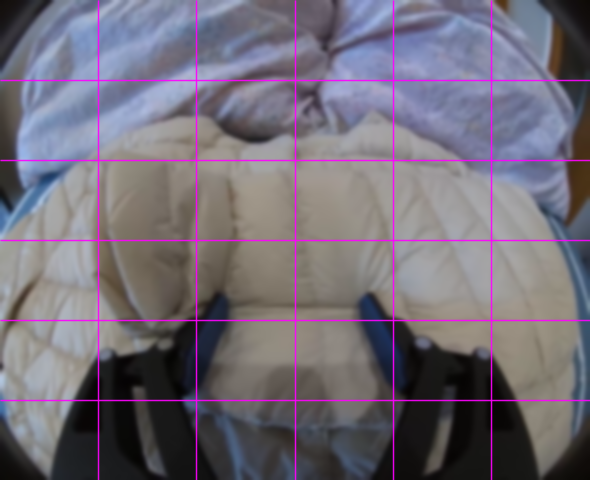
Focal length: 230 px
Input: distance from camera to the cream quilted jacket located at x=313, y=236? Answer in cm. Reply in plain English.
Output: 12.4 centimetres.
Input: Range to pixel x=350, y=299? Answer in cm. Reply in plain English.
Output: Maybe 11.2 centimetres.
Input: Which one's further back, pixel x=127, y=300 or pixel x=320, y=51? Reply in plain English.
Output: Pixel x=320, y=51 is the farther one.
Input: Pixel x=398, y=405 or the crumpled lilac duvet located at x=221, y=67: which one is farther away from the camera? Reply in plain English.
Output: the crumpled lilac duvet located at x=221, y=67
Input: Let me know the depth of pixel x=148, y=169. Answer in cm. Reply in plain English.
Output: Roughly 8.3 centimetres.
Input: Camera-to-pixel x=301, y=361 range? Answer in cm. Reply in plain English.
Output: Depth: 8.6 centimetres.
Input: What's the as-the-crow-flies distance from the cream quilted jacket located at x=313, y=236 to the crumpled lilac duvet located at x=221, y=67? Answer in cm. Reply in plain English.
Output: Best guess: 20.6 centimetres.
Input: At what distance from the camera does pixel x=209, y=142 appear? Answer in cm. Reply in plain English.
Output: I'd estimate 17.2 centimetres.
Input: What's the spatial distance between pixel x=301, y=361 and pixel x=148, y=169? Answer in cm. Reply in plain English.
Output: ~10.7 centimetres
